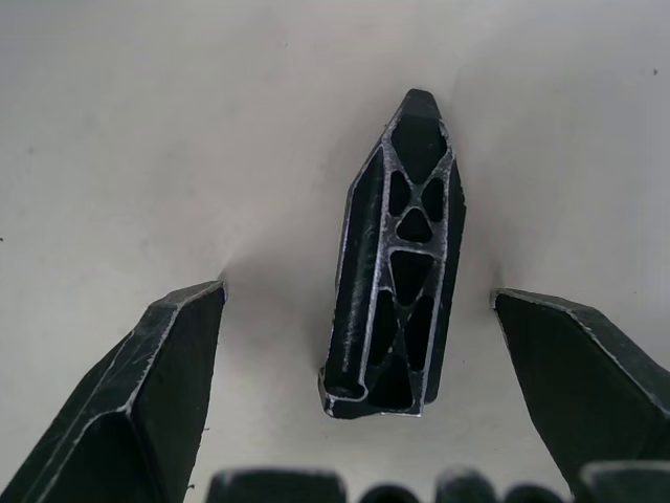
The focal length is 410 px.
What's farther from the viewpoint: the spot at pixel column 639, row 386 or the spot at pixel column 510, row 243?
the spot at pixel column 510, row 243

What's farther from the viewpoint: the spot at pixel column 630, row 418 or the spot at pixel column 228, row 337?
the spot at pixel column 228, row 337

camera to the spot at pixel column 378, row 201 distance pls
0.084 m

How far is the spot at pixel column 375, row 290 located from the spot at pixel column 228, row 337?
0.042 m

